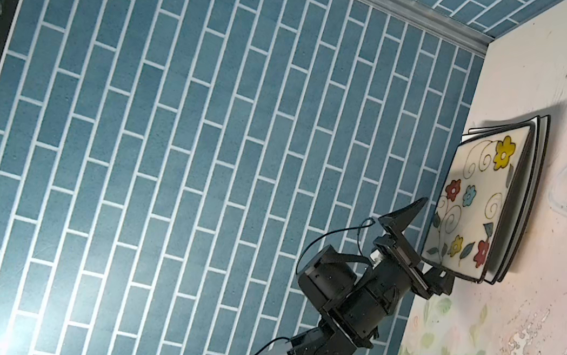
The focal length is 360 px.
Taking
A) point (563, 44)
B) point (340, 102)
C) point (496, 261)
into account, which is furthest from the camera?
point (340, 102)

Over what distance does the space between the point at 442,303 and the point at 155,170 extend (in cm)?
57.9

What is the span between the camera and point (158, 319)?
77.7 centimetres

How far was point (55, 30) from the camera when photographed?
764 mm

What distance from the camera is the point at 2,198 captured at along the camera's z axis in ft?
2.535

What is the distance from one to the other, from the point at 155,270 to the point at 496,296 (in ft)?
2.031

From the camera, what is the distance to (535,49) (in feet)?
1.694

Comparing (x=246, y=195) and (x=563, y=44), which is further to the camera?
(x=246, y=195)

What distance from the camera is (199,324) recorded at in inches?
30.54

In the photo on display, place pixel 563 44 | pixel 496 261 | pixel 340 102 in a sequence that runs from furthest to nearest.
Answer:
pixel 340 102
pixel 563 44
pixel 496 261

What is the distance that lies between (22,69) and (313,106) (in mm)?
500

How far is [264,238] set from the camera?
76.8 cm

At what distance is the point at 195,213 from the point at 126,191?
4.93 inches

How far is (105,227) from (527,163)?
2.398 feet

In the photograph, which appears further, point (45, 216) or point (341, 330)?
point (45, 216)

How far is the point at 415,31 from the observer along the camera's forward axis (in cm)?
74.8

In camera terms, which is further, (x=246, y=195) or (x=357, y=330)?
(x=246, y=195)

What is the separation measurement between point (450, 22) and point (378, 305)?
0.578 m

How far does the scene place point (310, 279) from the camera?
473mm

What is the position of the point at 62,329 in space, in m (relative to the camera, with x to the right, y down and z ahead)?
(-0.391, 0.265, 0.780)

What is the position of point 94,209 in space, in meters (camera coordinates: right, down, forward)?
(-0.330, 0.058, 0.771)

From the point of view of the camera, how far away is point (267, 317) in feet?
2.540

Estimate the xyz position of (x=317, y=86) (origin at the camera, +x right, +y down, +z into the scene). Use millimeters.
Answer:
(75, -171, 757)
